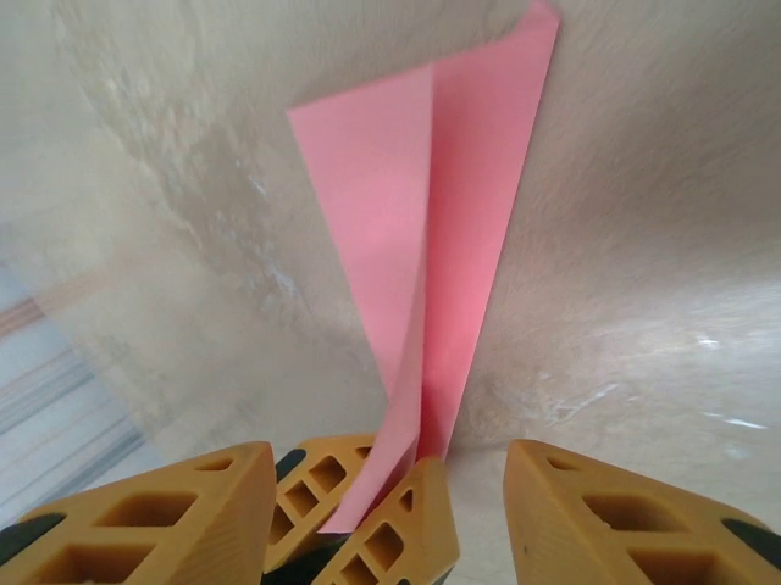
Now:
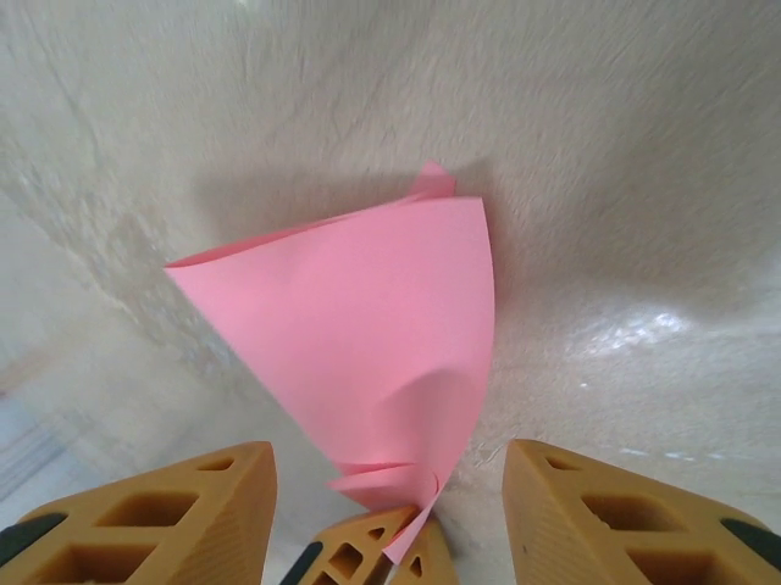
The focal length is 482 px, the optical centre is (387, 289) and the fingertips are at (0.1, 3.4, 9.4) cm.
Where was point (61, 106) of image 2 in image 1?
[170, 2]
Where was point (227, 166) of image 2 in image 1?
[342, 73]
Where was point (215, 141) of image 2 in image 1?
[336, 43]
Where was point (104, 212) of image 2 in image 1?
[191, 122]
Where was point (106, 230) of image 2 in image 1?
[189, 143]
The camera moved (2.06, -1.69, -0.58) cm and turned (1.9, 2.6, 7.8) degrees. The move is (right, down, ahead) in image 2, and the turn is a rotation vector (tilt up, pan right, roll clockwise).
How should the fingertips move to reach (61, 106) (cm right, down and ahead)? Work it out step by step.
Same point in image 1: (170, 2)
Lens distortion: small
Without the rotation = (170, 2) rotated by (-1.9, -2.6, -7.8) degrees = (111, 50)
Disparity in y = 50 - 106 = -56 px
Pixels from centre = 50 - 289 = -239 px
Depth = (focal length × move down - pixels from centre × move ahead) / disparity = (482 × (-1.69) - (-239) × (-0.58)) / (-56) = (-814.58 - 138.62) / (-56) = -953.2 / (-56) = 17.0 cm
Right of the camera = (x - centre x) × depth / focal length = (61 - 387) × 17.0 / 482 = -11.5 cm
Down from the camera = (y - centre y) × depth / focal length = (106 - 289) × 17.0 / 482 = -6.5 cm
From the fingertips = (right, down, depth) - fingertips = (-11.5, -6.5, 17.0) - (0.1, 3.4, 9.4) = (-11.6, -9.9, 7.6) cm
Would the fingertips close on that exact spot? no
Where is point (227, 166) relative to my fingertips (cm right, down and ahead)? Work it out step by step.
Same point in image 1: (342, 73)
Lens distortion: small
Without the rotation = (342, 73) rotated by (-1.9, -2.6, -7.8) degrees = (293, 100)
Disparity in x = 293 - 227 = 66 px
Pixels from centre = 293 - 387 = -94 px
Depth = (focal length × move right - pixels from centre × move ahead) / disparity = (482 × 2.06 - (-94) × (-0.58)) / 66 = (992.92 - 54.52) / 66 = 938.4 / 66 = 14.2 cm
Right of the camera = (x - centre x) × depth / focal length = (227 - 387) × 14.2 / 482 = -4.7 cm
Down from the camera = (y - centre y) × depth / focal length = (166 - 289) × 14.2 / 482 = -3.6 cm
From the fingertips = (right, down, depth) - fingertips = (-4.7, -3.6, 14.2) - (0.1, 3.4, 9.4) = (-4.8, -7.0, 4.8) cm
Would the fingertips close on that exact spot? no
